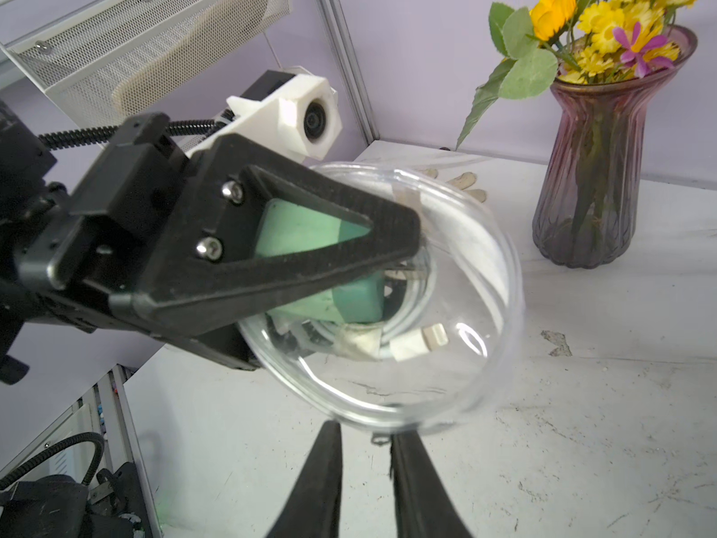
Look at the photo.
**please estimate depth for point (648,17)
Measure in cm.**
20.2 centimeters

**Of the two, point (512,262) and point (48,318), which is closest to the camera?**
Point (512,262)

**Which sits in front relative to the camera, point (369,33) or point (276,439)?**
Point (276,439)

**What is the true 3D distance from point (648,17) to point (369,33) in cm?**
51.6 centimeters

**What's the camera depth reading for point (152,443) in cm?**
44.4 centimeters

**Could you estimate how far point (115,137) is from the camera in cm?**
10.1 centimeters

